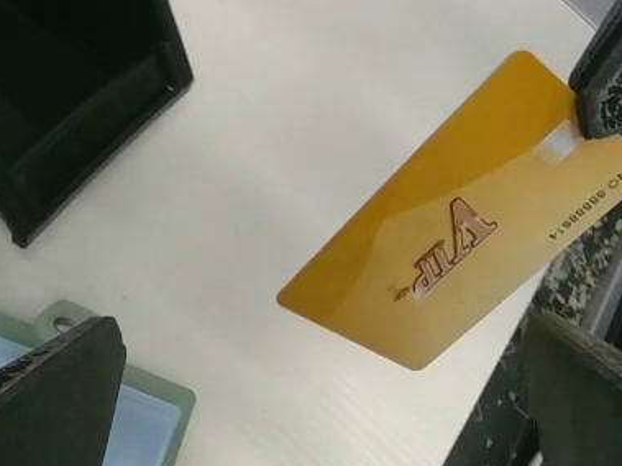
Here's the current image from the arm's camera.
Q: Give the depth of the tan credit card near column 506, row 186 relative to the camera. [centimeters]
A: It's 17.0 cm away.
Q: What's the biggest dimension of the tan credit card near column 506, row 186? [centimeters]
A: Approximately 8.0 cm.
